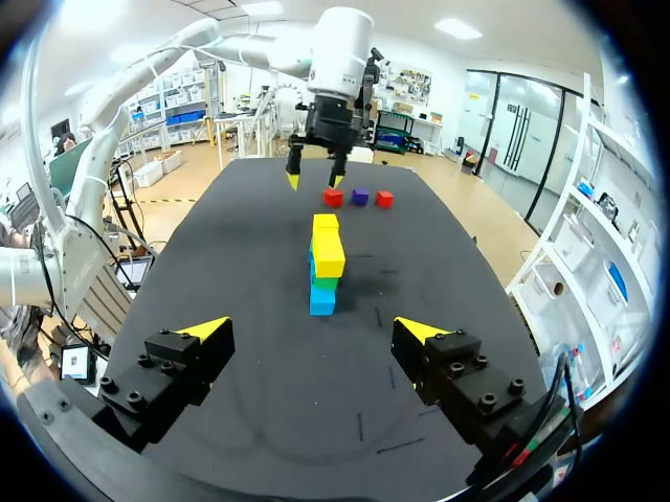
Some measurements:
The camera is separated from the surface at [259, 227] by 42.4 cm.
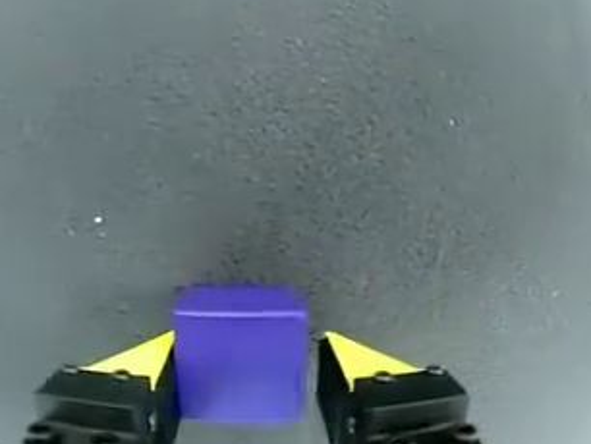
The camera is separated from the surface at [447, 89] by 12.3 cm.
